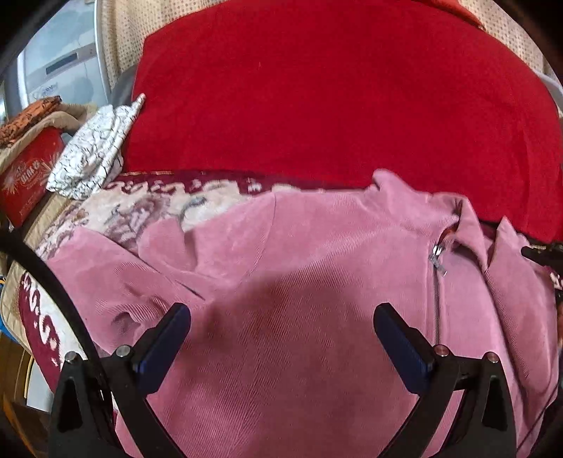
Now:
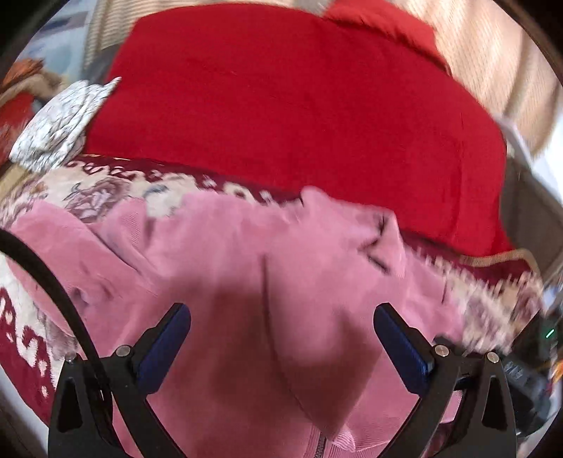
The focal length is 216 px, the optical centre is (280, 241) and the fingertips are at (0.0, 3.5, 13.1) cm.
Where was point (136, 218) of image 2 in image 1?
[168, 239]
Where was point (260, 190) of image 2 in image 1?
[313, 186]
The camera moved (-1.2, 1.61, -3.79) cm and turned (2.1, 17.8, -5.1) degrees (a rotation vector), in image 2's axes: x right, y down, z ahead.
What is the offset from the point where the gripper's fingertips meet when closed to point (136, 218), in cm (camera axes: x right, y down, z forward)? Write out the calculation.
Same point in image 1: (168, 239)
Lens distortion: too large to triangulate
Depth by eye ≈ 17.1 cm
Right of the camera ≈ -13.8 cm
Down from the camera ≈ -2.2 cm
From the fingertips = (right, down, depth) − fingertips = (-13.8, -2.2, 17.1) − (0.0, 3.5, 13.1) = (-13.8, -5.7, 4.0) cm
Between the fingers? no
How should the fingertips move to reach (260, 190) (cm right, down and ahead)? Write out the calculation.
Same point in image 1: (313, 186)
Lens distortion: too large to triangulate
Depth by eye ≈ 35.9 cm
Right of the camera ≈ -3.5 cm
Down from the camera ≈ -8.8 cm
From the fingertips = (right, down, depth) − fingertips = (-3.5, -8.8, 35.9) − (0.0, 3.5, 13.1) = (-3.5, -12.3, 22.8) cm
Between the fingers? no
